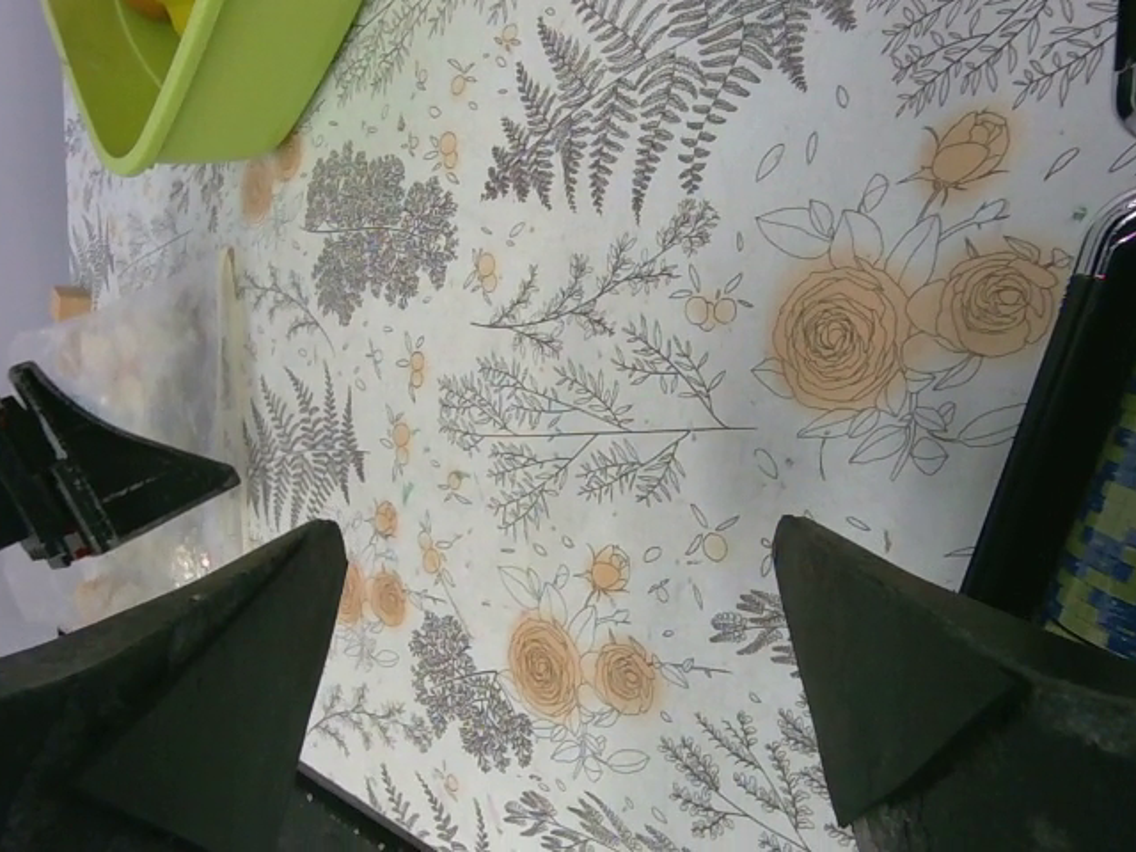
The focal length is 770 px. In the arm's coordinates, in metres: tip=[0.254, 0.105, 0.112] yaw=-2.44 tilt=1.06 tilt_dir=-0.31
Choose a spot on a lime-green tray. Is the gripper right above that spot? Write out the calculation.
Lime-green tray: at (197, 98)
Spot straight below the gripper: (808, 484)
Offset right in the image ≈ -0.259 m
Offset up in the image ≈ 0.164 m
Image right, in the arm's axes = (cos(yaw), sin(yaw)) = (cos(-2.44), sin(-2.44)) = (-0.764, -0.645)
Image up, in the arm's axes = (-sin(yaw), cos(yaw)) = (0.645, -0.764)
Move = offset right * image right + offset up * image up = -0.259 * (-0.764, -0.645) + 0.164 * (0.645, -0.764) = (0.304, 0.042) m
Target = tip + move = (0.254, 0.105) + (0.304, 0.042) = (0.558, 0.147) m
Length of the move = sqrt(0.304^2 + 0.042^2) = 0.307 m
Lined up (within 0.02 m)? 0.307 >= 0.02, so no
